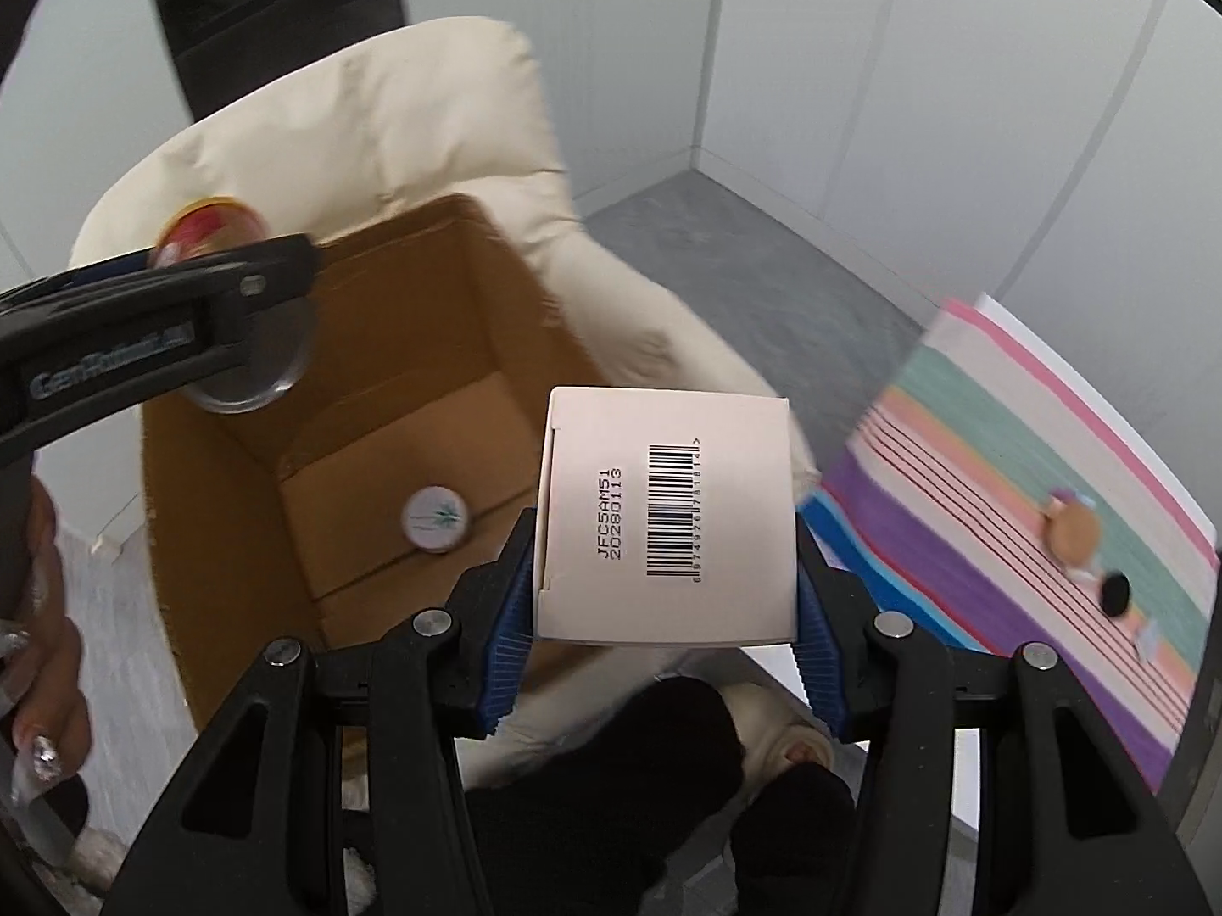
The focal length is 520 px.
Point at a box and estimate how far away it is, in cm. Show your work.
Pixel: (665, 514)
Edges: (538, 514), (793, 519)
Apparent span = sqrt((793 - 538)^2 + (519 - 514)^2) = 255 px
Physical span: about 4.7 cm
Distance = focal length * physical span / apparent span = 520 * 4.7 / 255 = 9.6 cm
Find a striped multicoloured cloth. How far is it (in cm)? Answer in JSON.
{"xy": [934, 499], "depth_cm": 41.6}
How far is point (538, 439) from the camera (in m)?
0.46
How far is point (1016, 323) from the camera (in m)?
0.55
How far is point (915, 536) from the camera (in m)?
0.40
